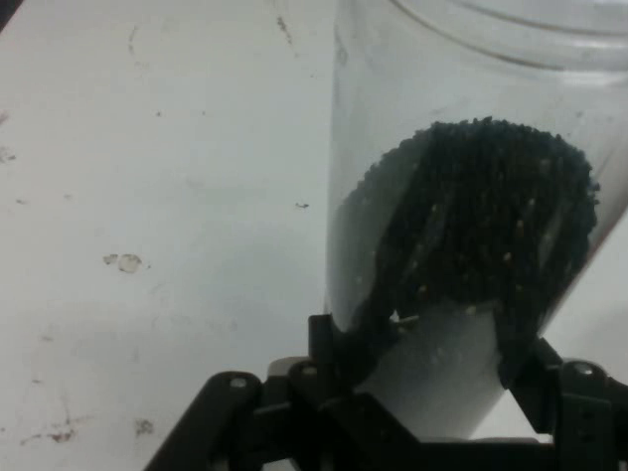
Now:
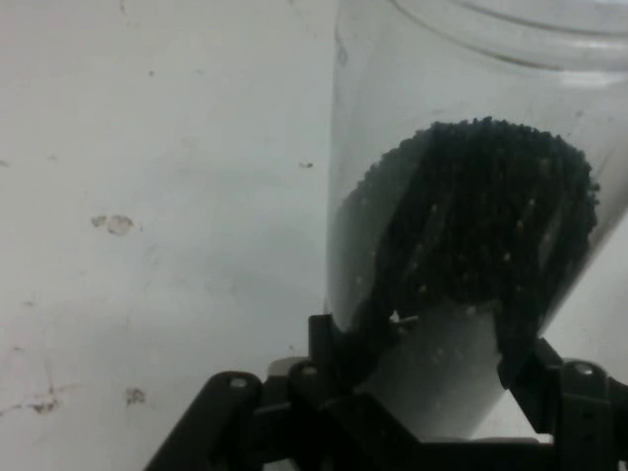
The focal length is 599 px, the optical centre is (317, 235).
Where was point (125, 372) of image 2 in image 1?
[135, 403]
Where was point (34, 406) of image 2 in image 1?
[52, 436]
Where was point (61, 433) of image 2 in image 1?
[77, 461]
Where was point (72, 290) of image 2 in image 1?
[85, 325]
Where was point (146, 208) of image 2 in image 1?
[153, 246]
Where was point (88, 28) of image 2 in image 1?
[98, 68]
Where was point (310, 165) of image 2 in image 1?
[306, 205]
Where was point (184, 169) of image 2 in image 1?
[188, 208]
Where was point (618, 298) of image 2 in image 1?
[588, 334]
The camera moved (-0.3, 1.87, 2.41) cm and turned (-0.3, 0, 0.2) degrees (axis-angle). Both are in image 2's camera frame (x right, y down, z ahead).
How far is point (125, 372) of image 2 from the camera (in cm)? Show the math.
Same point in image 1: (135, 403)
Lens distortion: small
Corrected for the turn = (135, 403) rotated by (0.3, 0, -0.2) degrees = (136, 400)
Parallax in y = 400 - 372 = 28 px
Pixels from centre = 400 - 235 = 165 px
Depth = (focal length * move down - pixels from centre * move ahead) / parallax = (599 * 1.87 - 165 * 2.41) / 28 = (1120.13 - 397.65) / 28 = 722.48 / 28 = 25.8 cm
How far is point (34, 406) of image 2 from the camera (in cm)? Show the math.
Same point in image 1: (52, 436)
Lens distortion: small
Corrected for the turn = (52, 436) rotated by (0.3, 0, -0.2) degrees = (53, 433)
Parallax in y = 433 - 406 = 27 px
Pixels from centre = 433 - 235 = 198 px
Depth = (focal length * move down - pixels from centre * move ahead) / parallax = (599 * 1.87 - 198 * 2.41) / 27 = (1120.13 - 477.18) / 27 = 642.95 / 27 = 23.8 cm
